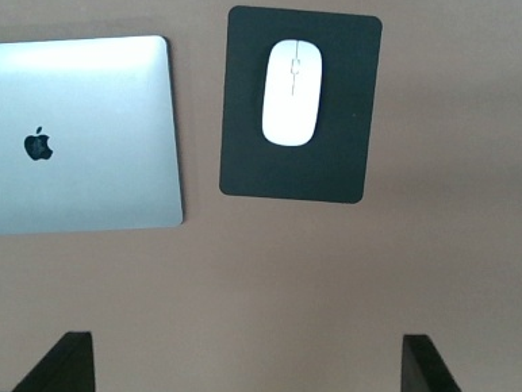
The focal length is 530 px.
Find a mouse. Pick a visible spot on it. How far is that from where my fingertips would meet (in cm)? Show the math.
Where the fingertips would meet: pixel (247, 360), depth ≈ 16.4 cm
Mouse: pixel (292, 93), depth ≈ 55.2 cm
Ahead = object depth - fingertip depth = 55.2 - 16.4 = 38.8 cm
Right of the fingertips ≈ 2.4 cm
Down from the fingertips ≈ -13.4 cm
Total distance = √(ahead² + right² + down²) = √(38.8² + 2.4² + (-13.4)²) = 41.1 cm
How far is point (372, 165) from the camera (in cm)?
59.8
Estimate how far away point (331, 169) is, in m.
0.598
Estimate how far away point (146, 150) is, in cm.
58.0
